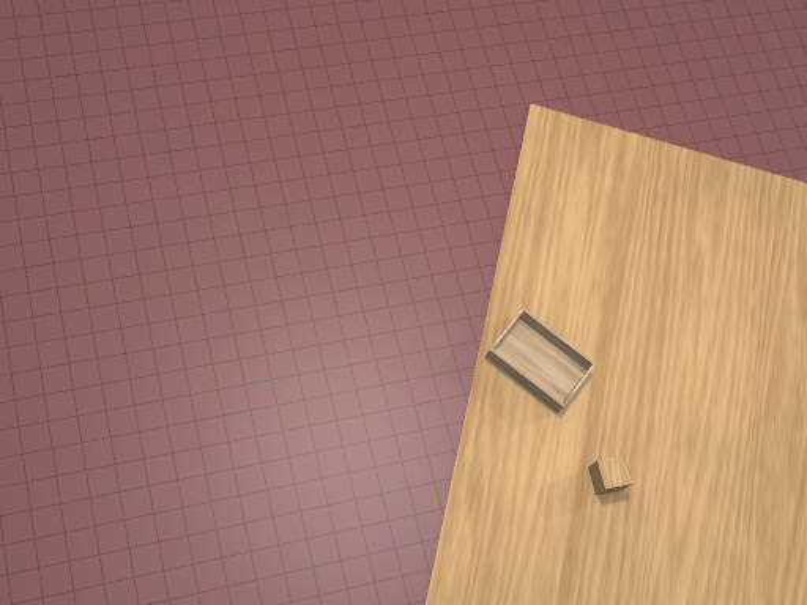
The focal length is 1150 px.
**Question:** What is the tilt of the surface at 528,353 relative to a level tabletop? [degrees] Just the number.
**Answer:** 0

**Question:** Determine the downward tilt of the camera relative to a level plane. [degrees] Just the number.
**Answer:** 66

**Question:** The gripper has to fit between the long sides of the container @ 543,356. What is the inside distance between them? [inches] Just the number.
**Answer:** 1.9

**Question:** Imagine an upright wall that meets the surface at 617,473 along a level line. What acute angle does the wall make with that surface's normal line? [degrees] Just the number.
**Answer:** 0

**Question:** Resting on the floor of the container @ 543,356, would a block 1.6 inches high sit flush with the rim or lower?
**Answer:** No

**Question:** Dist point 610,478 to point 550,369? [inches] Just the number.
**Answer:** 4.6

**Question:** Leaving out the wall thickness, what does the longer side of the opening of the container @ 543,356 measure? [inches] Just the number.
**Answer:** 3.1

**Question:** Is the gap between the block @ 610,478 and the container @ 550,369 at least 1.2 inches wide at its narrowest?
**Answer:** Yes

